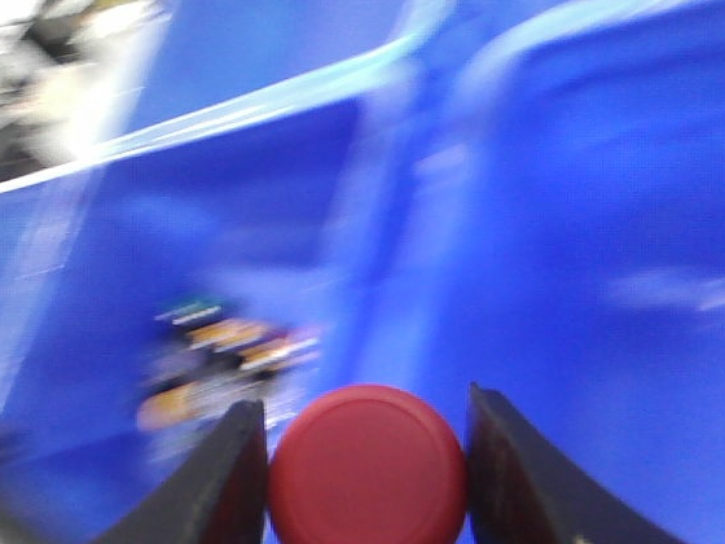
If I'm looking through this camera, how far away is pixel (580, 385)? I'd estimate 13.1 inches.
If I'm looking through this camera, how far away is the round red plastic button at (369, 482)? I'd estimate 4.4 inches.
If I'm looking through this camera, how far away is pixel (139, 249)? I'd estimate 23.3 inches.
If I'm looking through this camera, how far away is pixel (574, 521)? I'd estimate 2.9 inches.
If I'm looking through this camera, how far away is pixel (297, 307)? I'd estimate 20.2 inches.
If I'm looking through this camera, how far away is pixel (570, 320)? I'd estimate 13.7 inches.
